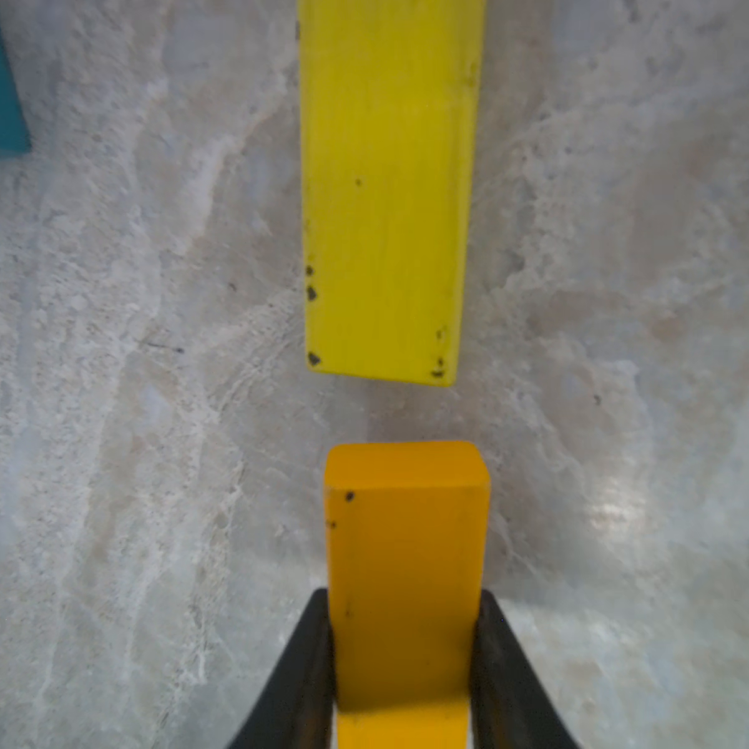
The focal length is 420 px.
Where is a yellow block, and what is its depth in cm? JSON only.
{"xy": [391, 55], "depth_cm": 6.6}
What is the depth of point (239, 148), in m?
0.09
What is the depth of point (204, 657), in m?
0.13
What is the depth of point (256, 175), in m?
0.09
